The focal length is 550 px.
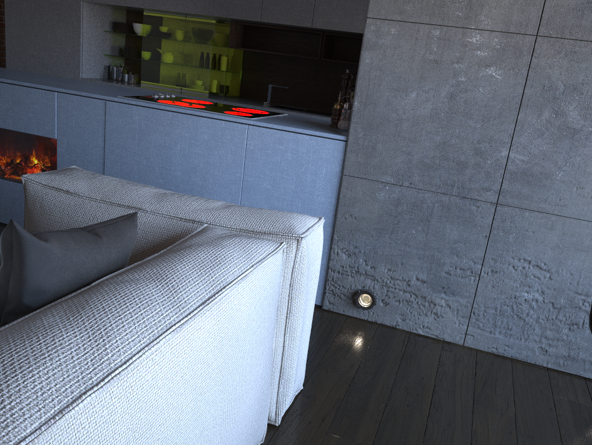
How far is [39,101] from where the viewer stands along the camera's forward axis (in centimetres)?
298

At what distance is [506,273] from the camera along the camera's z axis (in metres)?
2.37

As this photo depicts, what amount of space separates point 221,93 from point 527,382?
4.10 meters

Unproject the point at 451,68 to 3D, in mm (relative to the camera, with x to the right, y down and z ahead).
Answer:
(632, -624, 2262)

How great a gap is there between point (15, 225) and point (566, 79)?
6.53ft

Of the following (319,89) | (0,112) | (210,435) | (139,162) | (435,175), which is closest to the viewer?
(210,435)

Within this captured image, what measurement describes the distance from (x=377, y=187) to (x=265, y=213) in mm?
870

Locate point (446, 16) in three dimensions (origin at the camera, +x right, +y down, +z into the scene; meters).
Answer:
(0.60, -0.82, 2.23)

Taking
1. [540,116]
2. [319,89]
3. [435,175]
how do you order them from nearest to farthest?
1. [540,116]
2. [435,175]
3. [319,89]

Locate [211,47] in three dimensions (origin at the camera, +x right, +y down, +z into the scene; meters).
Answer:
(-0.82, -1.69, 5.40)

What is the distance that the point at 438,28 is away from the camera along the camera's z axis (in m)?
2.24

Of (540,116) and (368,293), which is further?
(368,293)

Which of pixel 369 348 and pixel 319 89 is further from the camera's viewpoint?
pixel 319 89

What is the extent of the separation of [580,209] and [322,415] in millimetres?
1311

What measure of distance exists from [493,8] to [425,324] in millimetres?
1361

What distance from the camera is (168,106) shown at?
8.98 feet

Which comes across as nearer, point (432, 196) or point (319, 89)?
point (432, 196)

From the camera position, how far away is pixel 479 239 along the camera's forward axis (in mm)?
2376

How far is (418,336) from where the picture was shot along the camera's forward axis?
2.55 meters

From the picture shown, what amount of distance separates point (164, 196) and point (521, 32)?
1490mm

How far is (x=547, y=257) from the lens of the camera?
2303 mm

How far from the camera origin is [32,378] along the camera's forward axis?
0.78 meters

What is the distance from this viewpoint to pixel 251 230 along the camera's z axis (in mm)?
1658
